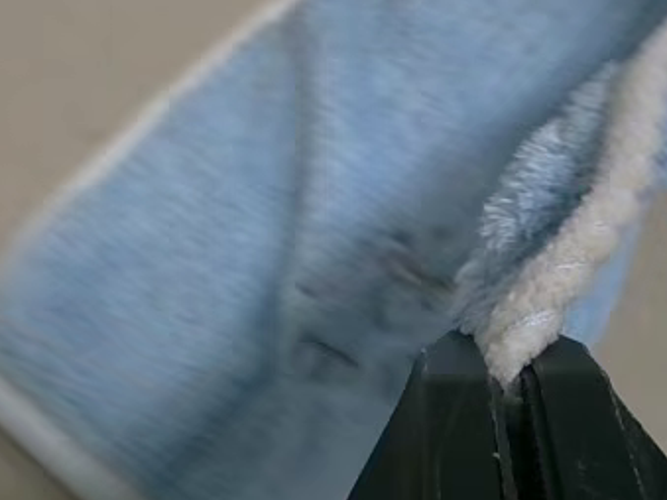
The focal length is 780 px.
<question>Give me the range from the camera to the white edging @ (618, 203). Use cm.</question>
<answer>approx. 9 cm</answer>
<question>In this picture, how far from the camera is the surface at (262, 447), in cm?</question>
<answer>approx. 16 cm</answer>
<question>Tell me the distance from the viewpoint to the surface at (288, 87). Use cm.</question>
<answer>approx. 22 cm</answer>
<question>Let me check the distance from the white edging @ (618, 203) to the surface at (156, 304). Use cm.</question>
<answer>approx. 12 cm</answer>
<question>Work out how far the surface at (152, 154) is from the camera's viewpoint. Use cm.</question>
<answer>approx. 20 cm</answer>
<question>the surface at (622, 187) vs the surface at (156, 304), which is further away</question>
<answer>the surface at (156, 304)</answer>
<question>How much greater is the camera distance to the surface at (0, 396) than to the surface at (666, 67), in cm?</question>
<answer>approx. 6 cm</answer>
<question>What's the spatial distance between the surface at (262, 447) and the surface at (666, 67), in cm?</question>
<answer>approx. 11 cm</answer>
